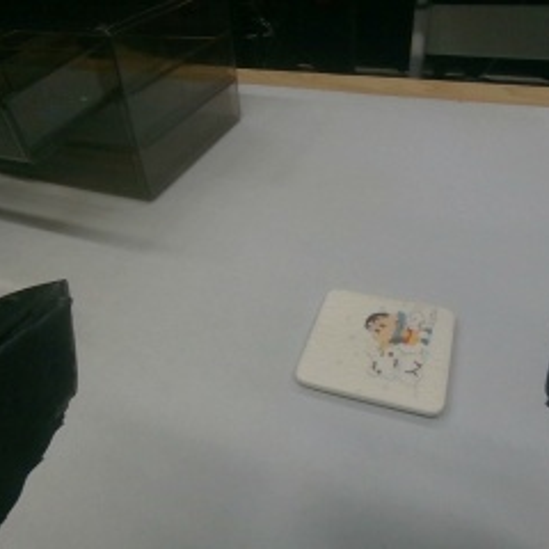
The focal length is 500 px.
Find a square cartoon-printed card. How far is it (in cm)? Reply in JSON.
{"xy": [380, 341], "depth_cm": 21.1}
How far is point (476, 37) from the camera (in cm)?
159.1
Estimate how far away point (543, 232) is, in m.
0.267
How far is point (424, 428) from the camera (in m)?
0.184
